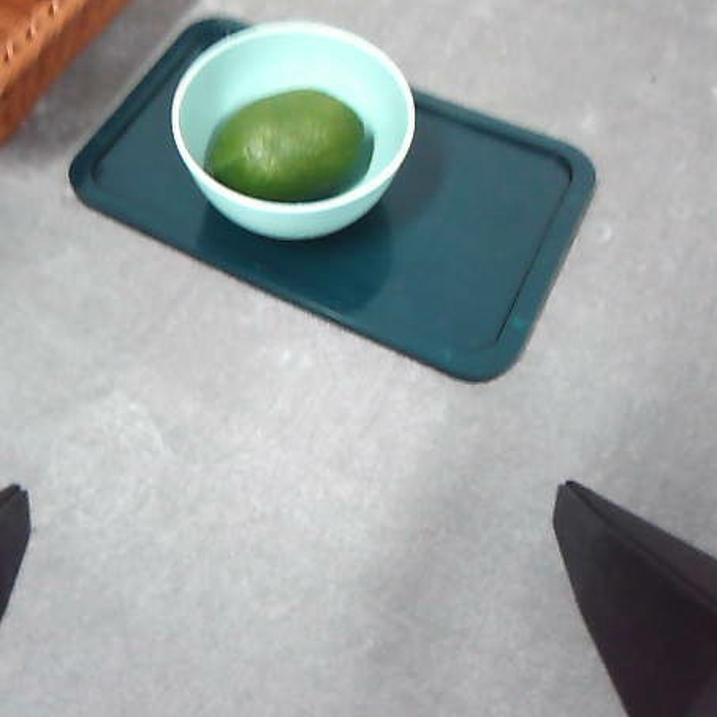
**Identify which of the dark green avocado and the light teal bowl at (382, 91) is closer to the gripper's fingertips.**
the dark green avocado

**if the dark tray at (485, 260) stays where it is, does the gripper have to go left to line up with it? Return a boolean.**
false

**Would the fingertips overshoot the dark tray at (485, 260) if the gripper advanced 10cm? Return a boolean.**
false

